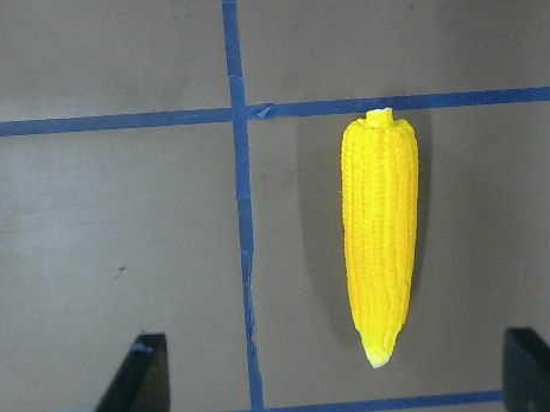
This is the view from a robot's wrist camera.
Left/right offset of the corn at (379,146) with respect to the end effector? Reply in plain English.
Probably 1.7 inches right.
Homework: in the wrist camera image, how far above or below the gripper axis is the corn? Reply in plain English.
Jog 1.5 inches up.
